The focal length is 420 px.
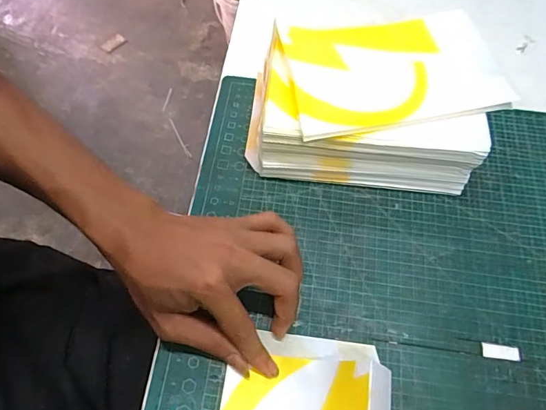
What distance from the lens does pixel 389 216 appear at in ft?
1.224

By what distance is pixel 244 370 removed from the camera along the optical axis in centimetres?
30.5

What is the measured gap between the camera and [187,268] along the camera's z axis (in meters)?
0.277

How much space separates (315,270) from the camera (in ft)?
1.143

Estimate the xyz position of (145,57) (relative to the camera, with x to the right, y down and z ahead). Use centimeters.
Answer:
(-44.3, -51.1, 146.7)

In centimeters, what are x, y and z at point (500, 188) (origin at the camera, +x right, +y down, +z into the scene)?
(20.6, -1.5, 38.8)

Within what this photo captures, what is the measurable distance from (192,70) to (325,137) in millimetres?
1166

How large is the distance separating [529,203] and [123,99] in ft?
4.084

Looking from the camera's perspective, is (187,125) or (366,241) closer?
(366,241)

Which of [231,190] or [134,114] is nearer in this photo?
[231,190]

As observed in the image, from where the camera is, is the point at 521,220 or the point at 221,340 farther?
the point at 521,220

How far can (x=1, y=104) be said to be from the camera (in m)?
0.338

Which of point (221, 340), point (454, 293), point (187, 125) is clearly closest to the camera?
point (221, 340)

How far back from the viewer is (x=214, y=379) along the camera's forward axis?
305 mm

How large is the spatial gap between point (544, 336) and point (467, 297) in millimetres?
61

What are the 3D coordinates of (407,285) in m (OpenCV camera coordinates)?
(0.109, 0.066, 0.345)

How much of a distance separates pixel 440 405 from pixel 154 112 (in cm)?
120.9

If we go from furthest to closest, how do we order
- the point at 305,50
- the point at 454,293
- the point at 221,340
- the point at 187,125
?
1. the point at 187,125
2. the point at 305,50
3. the point at 454,293
4. the point at 221,340

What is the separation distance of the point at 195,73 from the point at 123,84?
9.63 inches

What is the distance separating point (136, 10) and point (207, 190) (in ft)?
4.800

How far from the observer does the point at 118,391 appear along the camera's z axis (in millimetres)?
392

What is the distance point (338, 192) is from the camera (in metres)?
0.382

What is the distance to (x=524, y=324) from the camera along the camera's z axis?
33.3 centimetres
